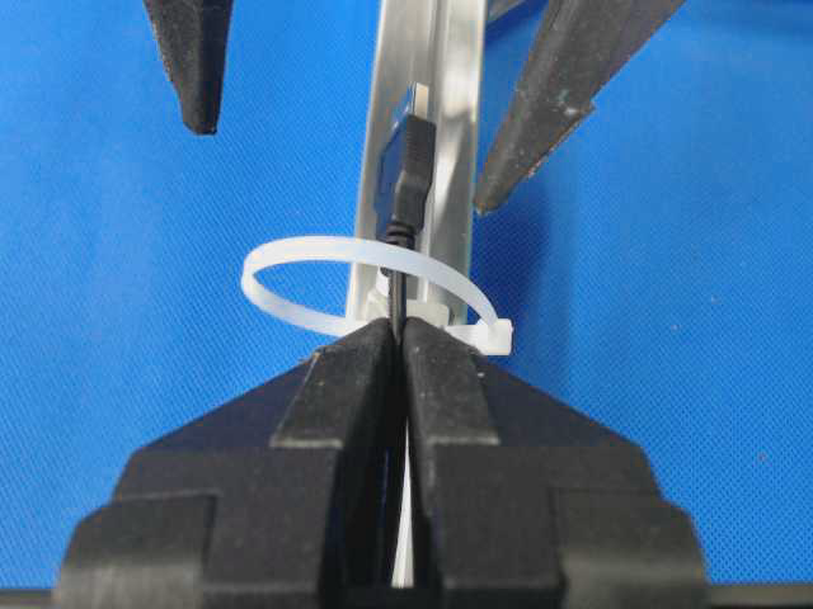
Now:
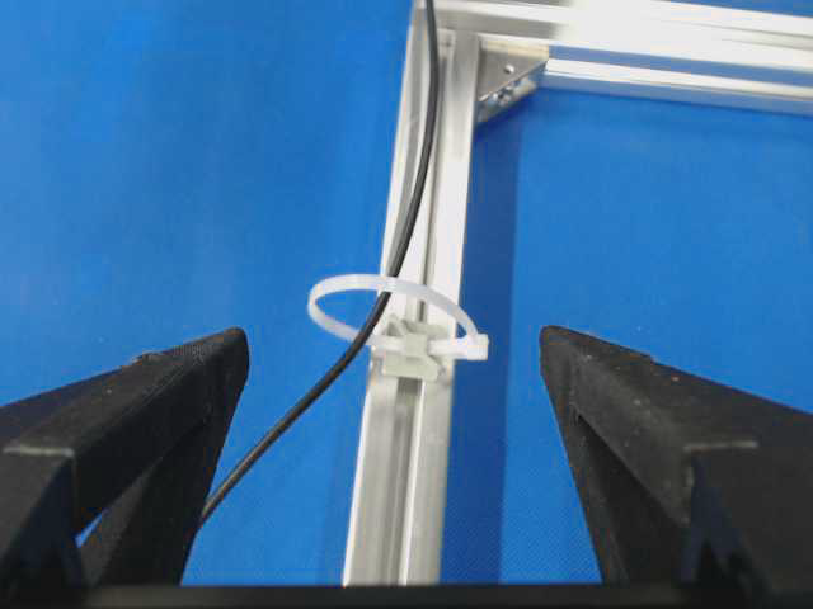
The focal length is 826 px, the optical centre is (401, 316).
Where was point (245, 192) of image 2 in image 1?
[175, 116]
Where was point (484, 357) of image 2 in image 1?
[507, 350]
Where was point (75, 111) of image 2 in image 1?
out of view
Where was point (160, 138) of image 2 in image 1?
[60, 44]
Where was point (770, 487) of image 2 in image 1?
on the gripper
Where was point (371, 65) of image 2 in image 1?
out of view
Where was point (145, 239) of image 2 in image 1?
[37, 182]
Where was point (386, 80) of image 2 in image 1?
out of view
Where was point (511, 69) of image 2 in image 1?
out of view
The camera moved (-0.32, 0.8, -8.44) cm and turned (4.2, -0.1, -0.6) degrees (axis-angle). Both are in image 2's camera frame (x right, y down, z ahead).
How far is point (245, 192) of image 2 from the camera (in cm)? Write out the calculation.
In image 1: (175, 116)
Lens distortion: small
Corrected for the turn = (175, 116) rotated by (-4.2, 0.1, 0.6) degrees = (182, 177)
Disparity in x = 182 - 245 = -63 px
Pixels from centre = 182 - 401 = -219 px
Depth = (focal length × move right - pixels from centre × move ahead) / disparity = (826 × (-0.32) - (-219) × (-8.44)) / (-63) = (-264.32 - 1848.36) / (-63) = -2112.68 / (-63) = 33.5 cm
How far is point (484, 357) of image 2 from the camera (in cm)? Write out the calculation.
In image 1: (507, 350)
Lens distortion: small
Corrected for the turn = (507, 350) rotated by (-4.2, 0.1, 0.6) degrees = (508, 412)
Disparity in y = 412 - 357 = 55 px
Pixels from centre = 412 - 316 = 96 px
Depth = (focal length × move down - pixels from centre × move ahead) / disparity = (826 × 0.8 - 96 × (-8.44)) / 55 = (660.8 - (-810.24)) / 55 = 1471.04 / 55 = 26.7 cm
